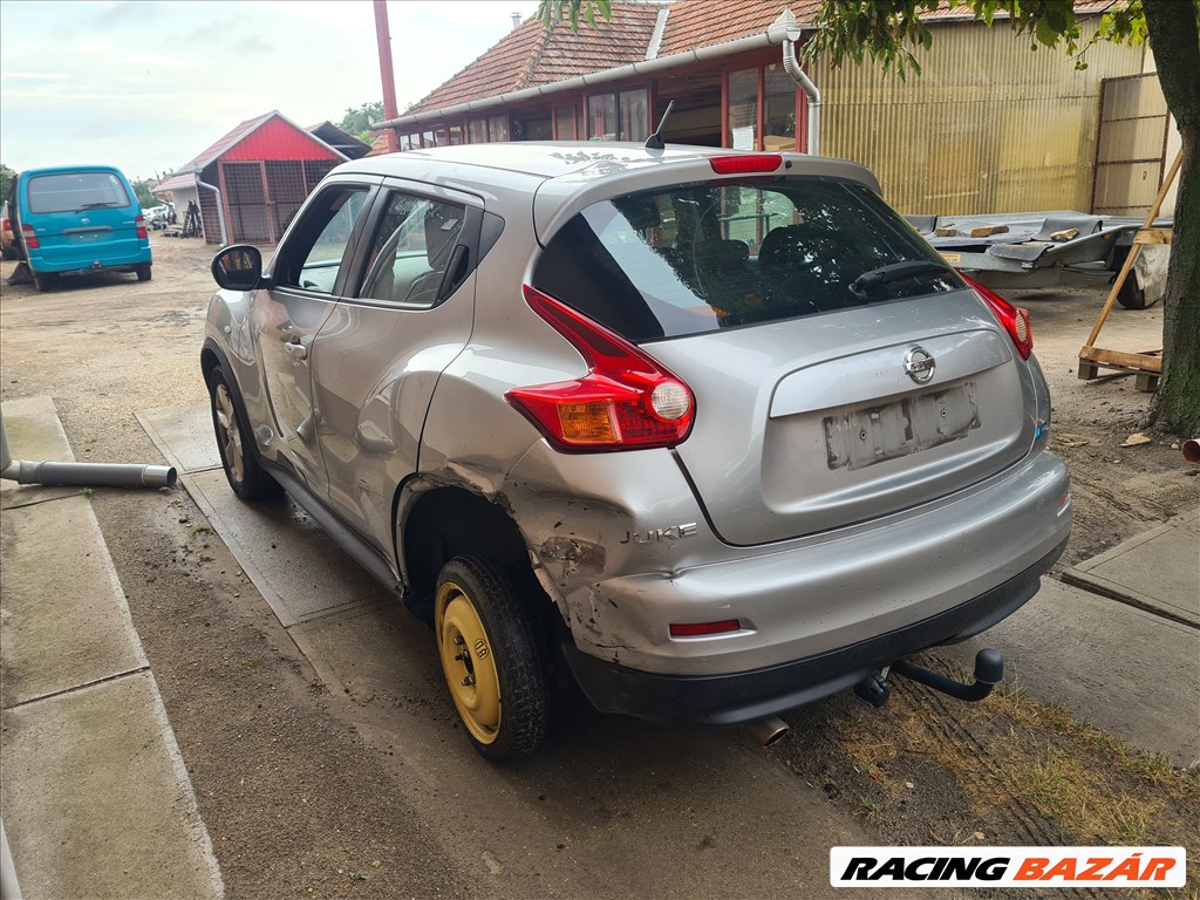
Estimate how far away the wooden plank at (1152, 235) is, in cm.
612.3
